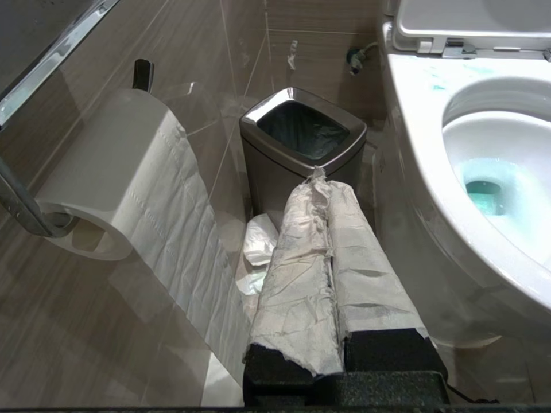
> Could you figure out which of the toilet paper roll @ [120, 166] and the bowl @ [418, 127] is farther away?
the bowl
> Does point [515, 167] sit beyond the 100 cm mark from the camera? (yes/no)
no
> How far away does point [181, 239] sit from the point where this was shot, in cm?
29.6 cm
> From this vantage point, how far off is point [438, 167], in cm?
47.6 cm
> Checking: how far is point [473, 291] from my camera right now, in cm?
44.4 cm
> depth check: point [143, 318] vs point [119, 44], which is farther
point [143, 318]
> I need the actual distance from the bowl @ [418, 127] to point [119, 44], not the on-screen one. Report lengths in cm.
38.9 cm
> how far away is point [342, 87] from the camera in this shot
Report lengths in cm.
109.4 cm
